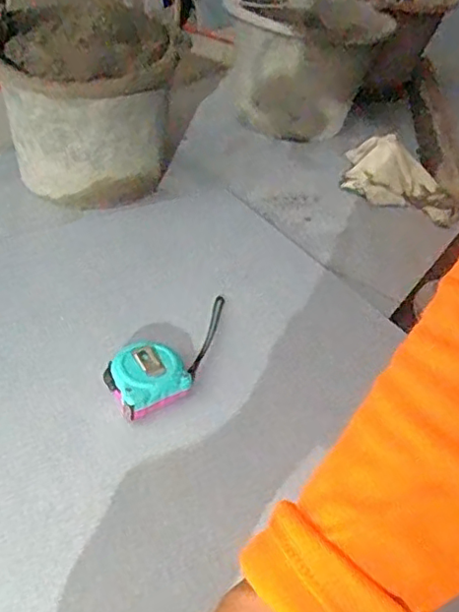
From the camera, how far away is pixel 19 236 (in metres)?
0.730

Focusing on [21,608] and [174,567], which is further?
[174,567]

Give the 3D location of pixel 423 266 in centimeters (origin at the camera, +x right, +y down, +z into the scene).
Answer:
(25.2, -5.2, 79.3)

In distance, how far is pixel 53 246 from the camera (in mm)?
732

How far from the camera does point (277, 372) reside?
1.948 ft

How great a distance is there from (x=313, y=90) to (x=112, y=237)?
0.501m

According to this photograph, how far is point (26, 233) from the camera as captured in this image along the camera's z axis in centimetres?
73.6

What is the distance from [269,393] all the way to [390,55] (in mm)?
840

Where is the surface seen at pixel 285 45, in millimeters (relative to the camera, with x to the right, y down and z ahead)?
(90, -425, 983)

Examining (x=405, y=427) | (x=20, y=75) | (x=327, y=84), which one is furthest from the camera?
(x=327, y=84)

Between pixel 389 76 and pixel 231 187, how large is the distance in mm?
475

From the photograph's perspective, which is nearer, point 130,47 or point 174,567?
point 174,567

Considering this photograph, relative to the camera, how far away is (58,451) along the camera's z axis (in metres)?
0.483

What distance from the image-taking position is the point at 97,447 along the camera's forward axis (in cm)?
49.1

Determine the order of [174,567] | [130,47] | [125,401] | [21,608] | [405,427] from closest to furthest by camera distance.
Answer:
1. [405,427]
2. [21,608]
3. [174,567]
4. [125,401]
5. [130,47]

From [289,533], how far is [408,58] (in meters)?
1.142

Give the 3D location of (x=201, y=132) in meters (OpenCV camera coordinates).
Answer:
(-0.049, -0.302, 1.039)

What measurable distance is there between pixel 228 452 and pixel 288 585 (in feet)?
0.859

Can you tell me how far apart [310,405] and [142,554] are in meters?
0.211

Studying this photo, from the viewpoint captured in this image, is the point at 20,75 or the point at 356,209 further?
the point at 356,209

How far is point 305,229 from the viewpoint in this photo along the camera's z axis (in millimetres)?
846

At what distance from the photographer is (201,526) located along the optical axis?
1.506 feet

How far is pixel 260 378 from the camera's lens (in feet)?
1.909
